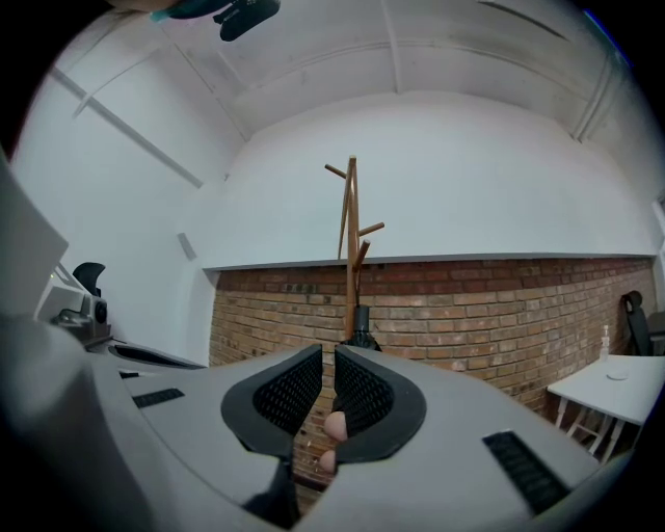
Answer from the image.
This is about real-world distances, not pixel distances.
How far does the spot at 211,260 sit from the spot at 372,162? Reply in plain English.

Around 1252 mm, point to point.

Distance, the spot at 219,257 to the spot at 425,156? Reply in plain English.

Somewhere around 1433 mm.

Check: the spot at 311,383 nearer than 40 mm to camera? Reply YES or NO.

NO.

